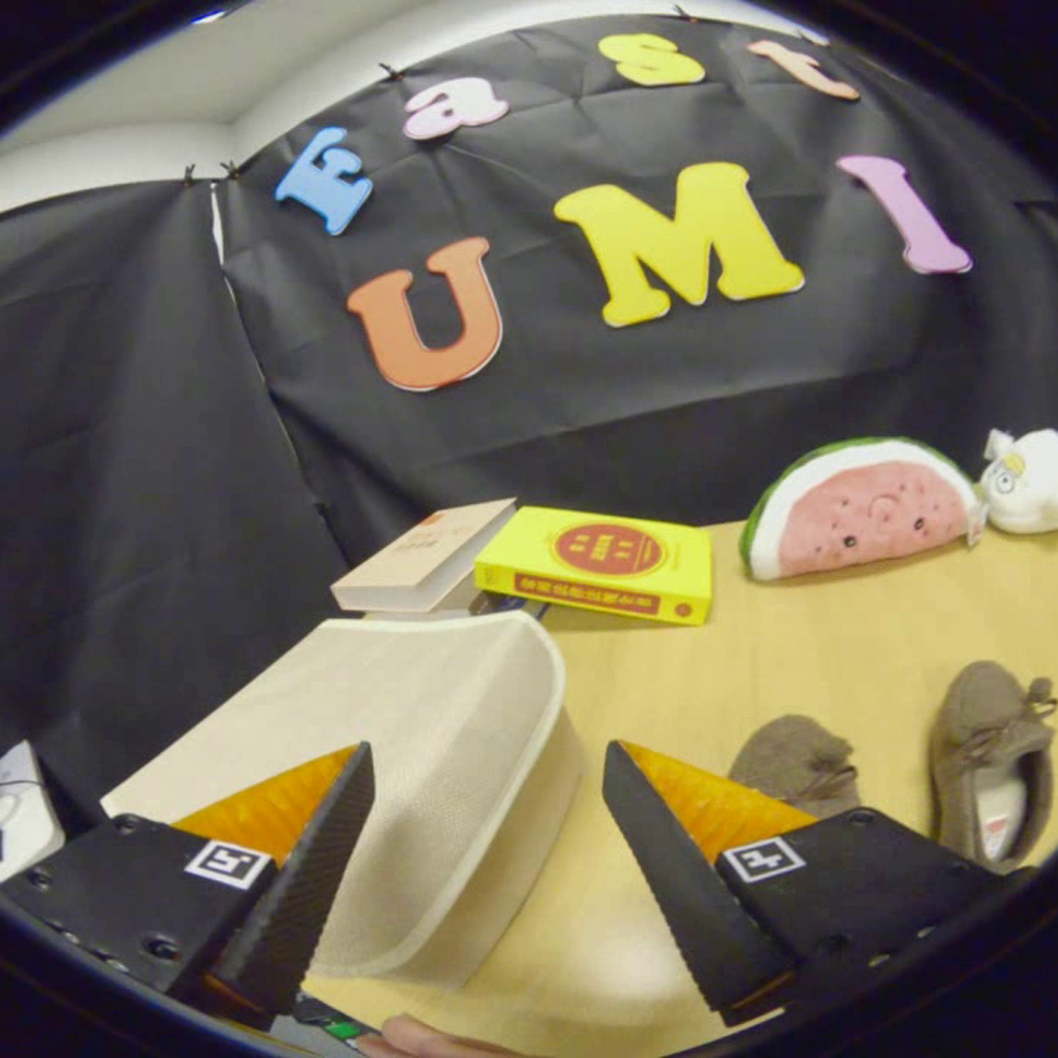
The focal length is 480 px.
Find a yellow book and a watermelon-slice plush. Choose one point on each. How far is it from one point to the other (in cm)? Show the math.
Yellow book: pixel (600, 563), depth ≈ 50.2 cm
Watermelon-slice plush: pixel (857, 510), depth ≈ 39.7 cm
Offset in the image plane ≈ 27.8 cm
Depth offset = 50.2 - 39.7 = 10.5 cm
Straight-line distance = √(offset in the image plane² + depth offset²) = √(27.8² + 10.5²) = 29.7 cm
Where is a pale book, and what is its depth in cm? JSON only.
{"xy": [423, 559], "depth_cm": 58.8}
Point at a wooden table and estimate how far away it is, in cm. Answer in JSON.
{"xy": [872, 647], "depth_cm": 31.1}
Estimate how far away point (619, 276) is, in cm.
67.1
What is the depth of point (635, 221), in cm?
60.8
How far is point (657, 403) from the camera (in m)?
0.74
